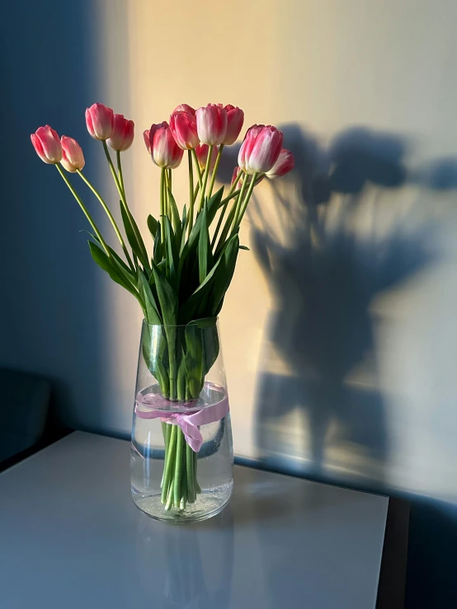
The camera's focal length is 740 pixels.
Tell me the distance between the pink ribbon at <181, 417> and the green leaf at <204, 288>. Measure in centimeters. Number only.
14.6

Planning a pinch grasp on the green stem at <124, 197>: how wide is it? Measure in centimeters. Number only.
0.5

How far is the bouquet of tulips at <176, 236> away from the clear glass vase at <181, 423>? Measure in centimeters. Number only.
21.2

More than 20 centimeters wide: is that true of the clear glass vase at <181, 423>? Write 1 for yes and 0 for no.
0

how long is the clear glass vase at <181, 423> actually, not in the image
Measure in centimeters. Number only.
22.4

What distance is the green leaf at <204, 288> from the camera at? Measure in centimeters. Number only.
82.2

